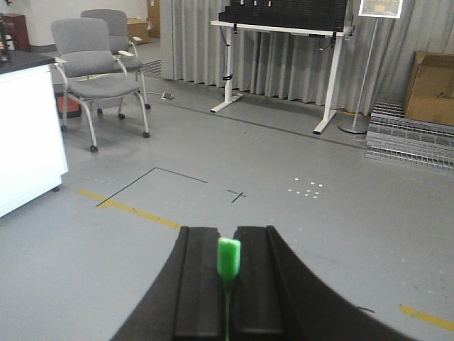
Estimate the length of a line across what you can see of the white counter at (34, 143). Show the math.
True size ≈ 77.3 cm
Edge pixels: (34, 53), (34, 198)
Apparent size = 198 - 53 = 145 px
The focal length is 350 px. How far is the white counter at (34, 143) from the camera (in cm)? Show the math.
Depth = focal length × true size / apparent size = 350 × 77.3 / 145 = 186.6 cm
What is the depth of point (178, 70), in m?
4.261
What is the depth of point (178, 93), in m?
3.894
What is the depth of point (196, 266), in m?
0.094
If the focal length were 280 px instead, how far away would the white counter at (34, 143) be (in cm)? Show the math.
Depth = focal length × true size / apparent size = 280 × 77.3 / 145 = 149.3 cm
